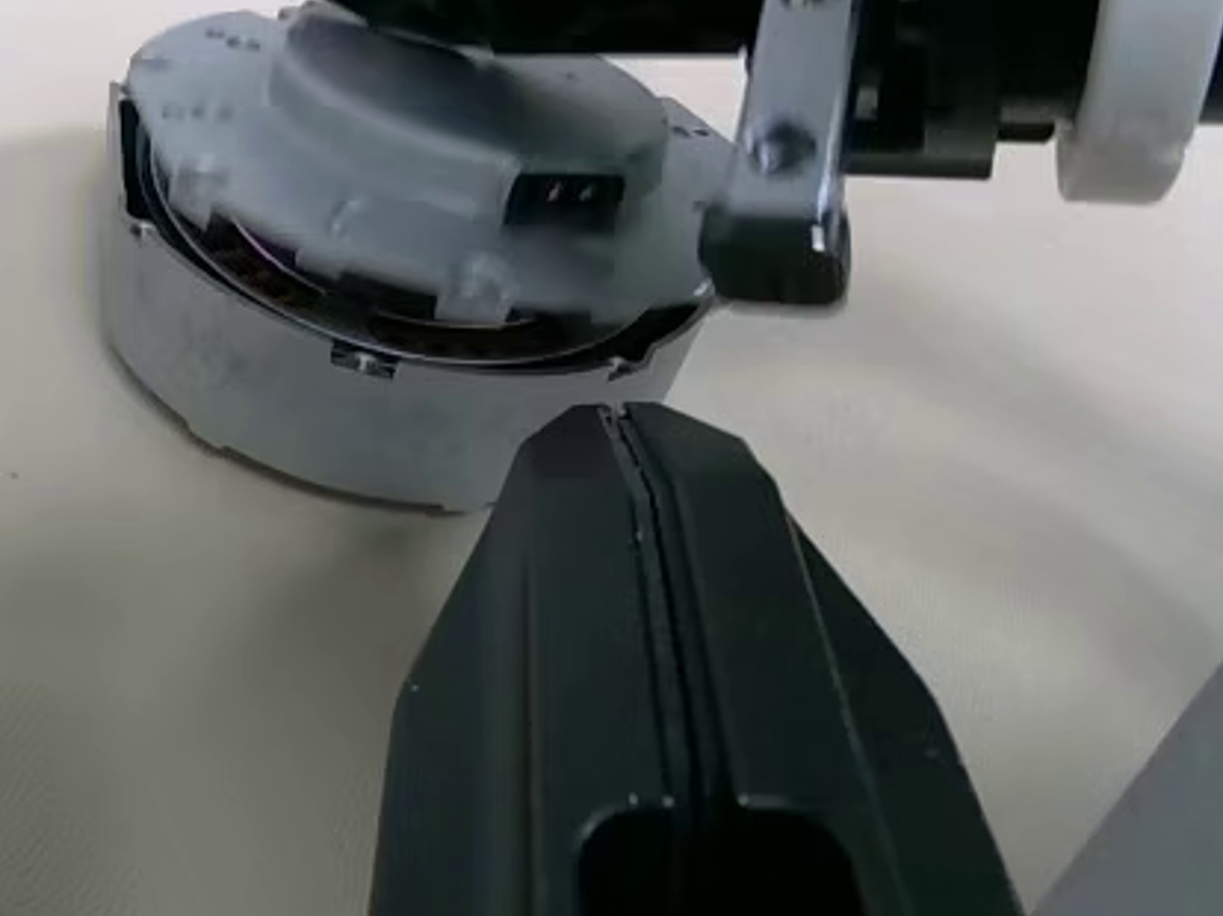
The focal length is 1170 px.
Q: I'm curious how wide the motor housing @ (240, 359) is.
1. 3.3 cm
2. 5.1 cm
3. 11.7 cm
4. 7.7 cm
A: 4.
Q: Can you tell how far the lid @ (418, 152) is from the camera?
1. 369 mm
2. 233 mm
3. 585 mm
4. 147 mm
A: 4.
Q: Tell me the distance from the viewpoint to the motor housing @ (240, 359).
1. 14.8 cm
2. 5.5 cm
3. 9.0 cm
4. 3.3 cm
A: 1.
